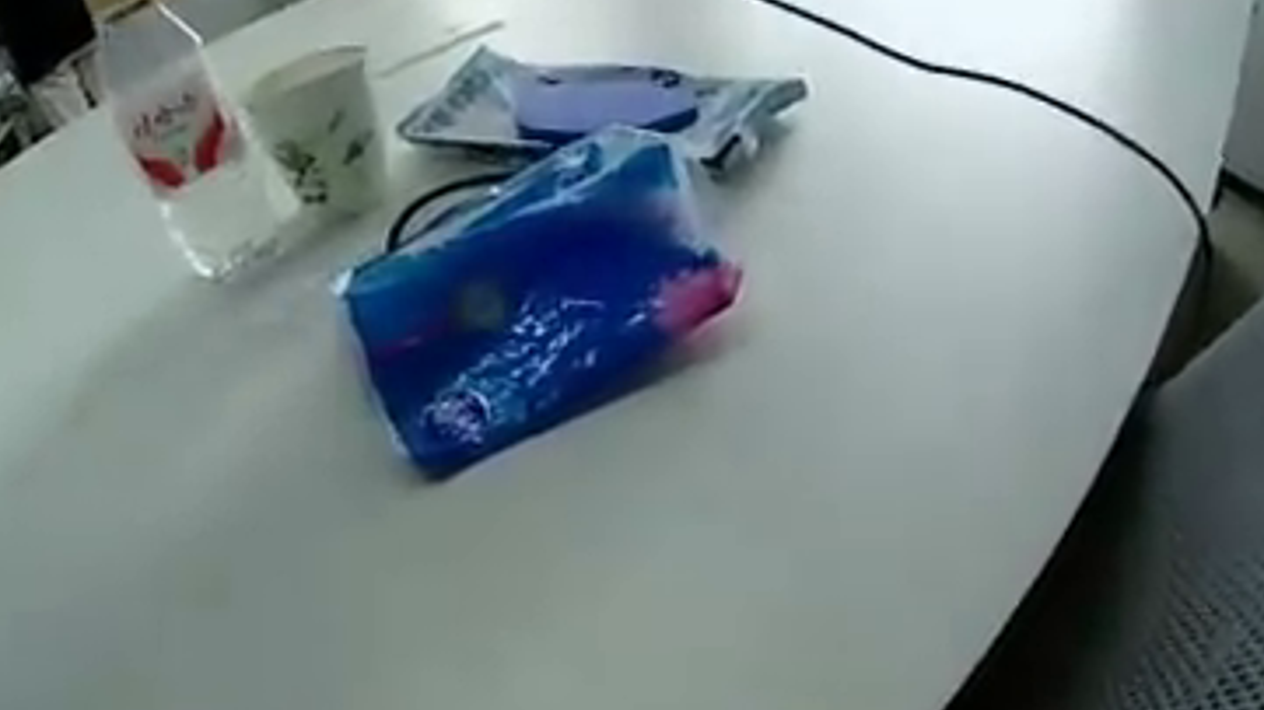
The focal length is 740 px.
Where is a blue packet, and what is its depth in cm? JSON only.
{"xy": [505, 323], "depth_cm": 25.5}
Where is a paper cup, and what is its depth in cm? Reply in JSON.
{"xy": [313, 113], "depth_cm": 33.1}
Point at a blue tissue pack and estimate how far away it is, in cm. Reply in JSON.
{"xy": [505, 106], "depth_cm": 42.3}
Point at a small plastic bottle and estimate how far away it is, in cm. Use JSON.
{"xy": [180, 131], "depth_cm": 29.5}
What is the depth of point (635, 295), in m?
0.247
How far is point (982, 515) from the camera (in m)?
0.182
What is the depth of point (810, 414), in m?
0.222
